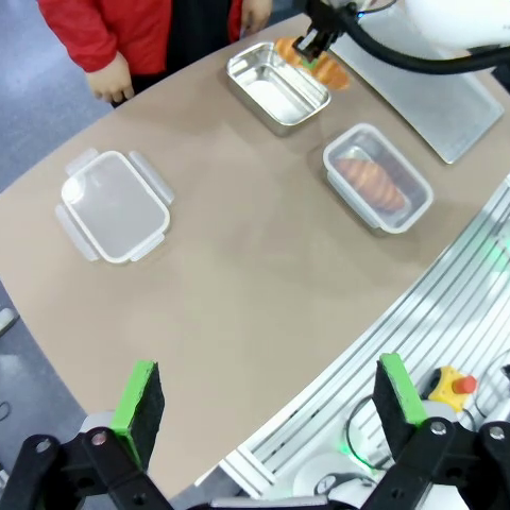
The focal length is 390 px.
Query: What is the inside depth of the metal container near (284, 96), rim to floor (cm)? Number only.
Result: 5.1
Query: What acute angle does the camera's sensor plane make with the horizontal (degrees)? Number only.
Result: 16
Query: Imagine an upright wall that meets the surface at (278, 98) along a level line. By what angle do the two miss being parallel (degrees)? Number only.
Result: 90
